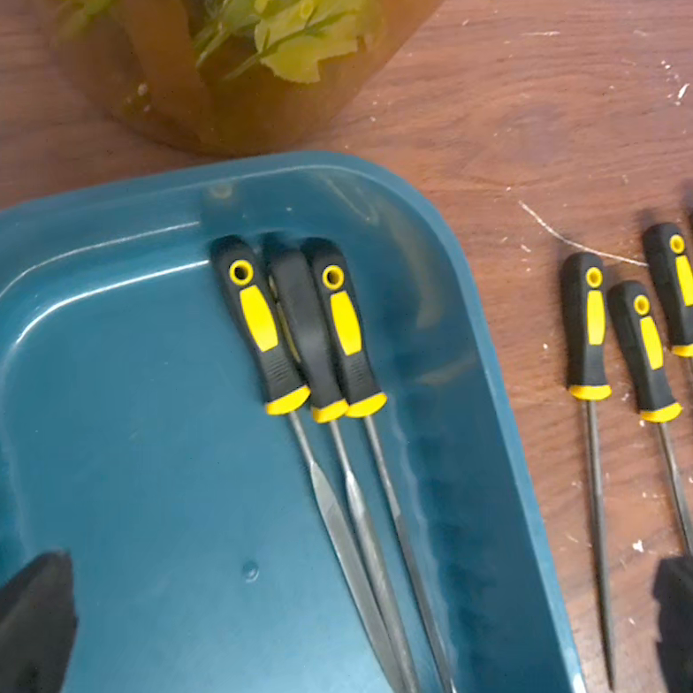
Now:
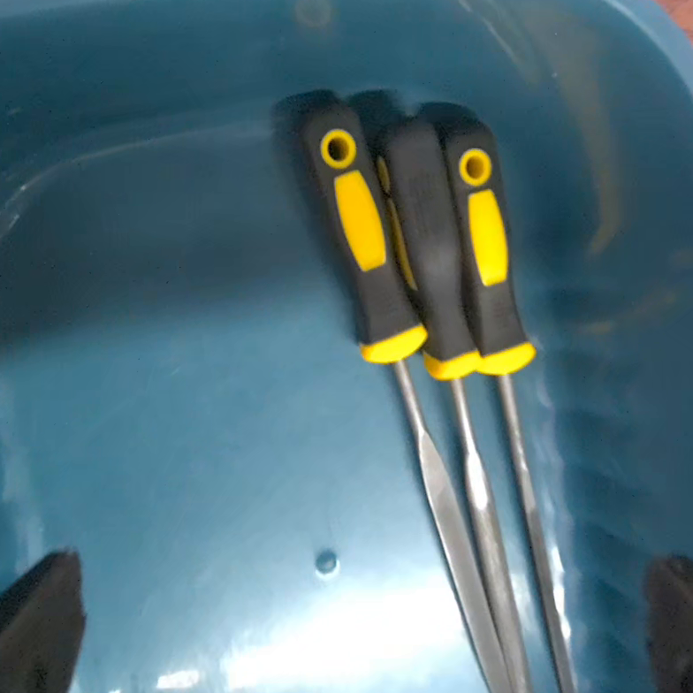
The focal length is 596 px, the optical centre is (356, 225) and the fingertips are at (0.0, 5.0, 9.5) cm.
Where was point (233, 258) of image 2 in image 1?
[175, 349]
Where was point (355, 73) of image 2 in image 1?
[254, 223]
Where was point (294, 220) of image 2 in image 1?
[215, 319]
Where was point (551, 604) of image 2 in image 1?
[419, 588]
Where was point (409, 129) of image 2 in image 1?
[287, 256]
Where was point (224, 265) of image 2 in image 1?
[168, 355]
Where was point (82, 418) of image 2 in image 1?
[69, 471]
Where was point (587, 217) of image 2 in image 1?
[412, 305]
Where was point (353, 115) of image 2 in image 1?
[250, 250]
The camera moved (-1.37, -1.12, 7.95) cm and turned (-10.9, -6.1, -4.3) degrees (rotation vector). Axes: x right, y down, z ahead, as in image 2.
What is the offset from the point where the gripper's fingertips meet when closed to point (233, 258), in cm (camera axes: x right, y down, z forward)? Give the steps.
Same point in image 1: (175, 349)
Lens distortion: small, but non-square pixels can throw off triangulation
Depth by eye ≈ 14.9 cm
Right of the camera = (x - centre x) * depth / focal length = (233 - 356) * 14.9 / 596 = -3.1 cm
Down from the camera = (y - centre y) * depth / focal length = (258 - 225) * 14.9 / 596 = 0.8 cm
Offset = (right, down, depth) - fingertips = (-3.1, 0.8, 14.9) - (0.0, 5.0, 9.5) = (-3.1, -4.2, 5.4) cm
Would the fingertips close on that exact spot? no
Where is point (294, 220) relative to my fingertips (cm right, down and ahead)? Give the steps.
Same point in image 1: (215, 319)
Lens distortion: small, but non-square pixels can throw off triangulation
Depth by eye ≈ 15.3 cm
Right of the camera = (x - centre x) * depth / focal length = (294 - 356) * 15.3 / 596 = -1.6 cm
Down from the camera = (y - centre y) * depth / focal length = (220 - 225) * 15.3 / 596 = -0.1 cm
Offset = (right, down, depth) - fingertips = (-1.6, -0.1, 15.3) - (0.0, 5.0, 9.5) = (-1.6, -5.1, 5.8) cm
Would the fingertips close on that exact spot? no
